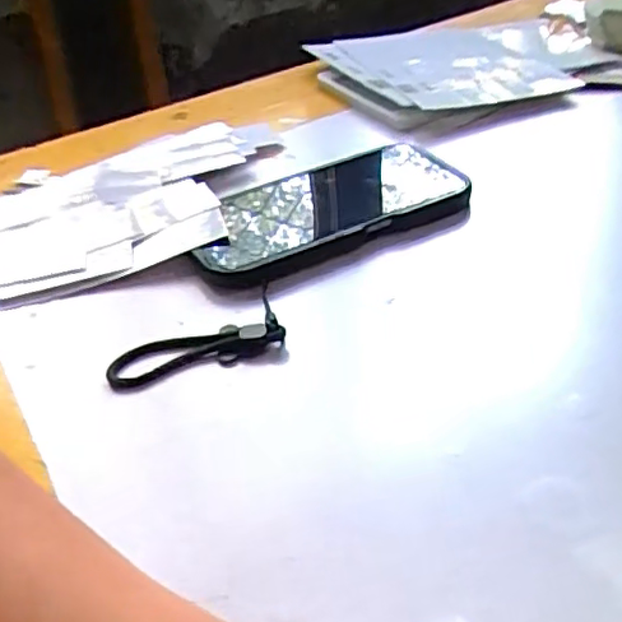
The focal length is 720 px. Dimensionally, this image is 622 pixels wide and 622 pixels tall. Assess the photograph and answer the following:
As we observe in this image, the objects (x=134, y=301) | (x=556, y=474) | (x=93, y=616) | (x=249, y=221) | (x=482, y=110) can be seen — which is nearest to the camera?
(x=93, y=616)

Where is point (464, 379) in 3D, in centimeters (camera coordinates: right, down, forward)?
(11.7, 5.2, 55.0)

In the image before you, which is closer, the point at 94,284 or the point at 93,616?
the point at 93,616

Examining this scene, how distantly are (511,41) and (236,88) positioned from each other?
254 millimetres

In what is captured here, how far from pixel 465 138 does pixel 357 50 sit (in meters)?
0.201

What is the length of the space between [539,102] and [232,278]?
0.283m

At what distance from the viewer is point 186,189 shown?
0.448 metres

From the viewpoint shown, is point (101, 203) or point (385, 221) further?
point (101, 203)

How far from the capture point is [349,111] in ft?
1.798

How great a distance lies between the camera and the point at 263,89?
58.8cm

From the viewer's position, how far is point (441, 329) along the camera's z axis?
51.8 cm

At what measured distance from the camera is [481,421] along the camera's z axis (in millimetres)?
566

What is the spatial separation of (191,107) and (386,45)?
20.6 cm

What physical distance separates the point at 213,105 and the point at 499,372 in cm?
31.3

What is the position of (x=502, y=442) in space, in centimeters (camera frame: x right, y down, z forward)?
(15.4, 10.6, 58.2)

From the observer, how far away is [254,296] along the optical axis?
381 millimetres

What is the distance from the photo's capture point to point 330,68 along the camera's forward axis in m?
0.593

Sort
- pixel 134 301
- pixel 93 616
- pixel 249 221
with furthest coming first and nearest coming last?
pixel 249 221, pixel 134 301, pixel 93 616

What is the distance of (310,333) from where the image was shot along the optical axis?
413mm

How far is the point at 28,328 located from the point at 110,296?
45 millimetres

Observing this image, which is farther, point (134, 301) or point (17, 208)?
point (17, 208)

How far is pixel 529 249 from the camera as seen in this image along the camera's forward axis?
559mm

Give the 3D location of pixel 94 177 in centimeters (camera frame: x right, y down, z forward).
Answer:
(-13.9, -8.6, 46.2)
